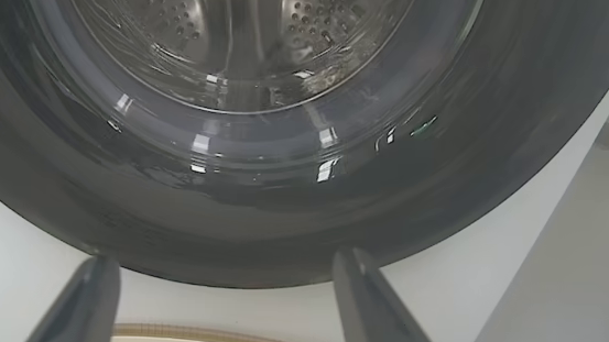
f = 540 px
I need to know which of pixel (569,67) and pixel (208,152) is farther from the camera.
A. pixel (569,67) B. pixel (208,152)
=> B
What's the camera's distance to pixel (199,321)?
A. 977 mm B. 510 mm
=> B
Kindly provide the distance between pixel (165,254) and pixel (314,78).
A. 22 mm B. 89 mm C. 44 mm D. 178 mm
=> D
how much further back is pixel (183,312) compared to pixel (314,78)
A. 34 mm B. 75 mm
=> B
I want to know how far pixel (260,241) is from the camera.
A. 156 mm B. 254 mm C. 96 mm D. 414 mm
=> D
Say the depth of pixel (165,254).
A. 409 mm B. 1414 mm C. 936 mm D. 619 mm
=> A
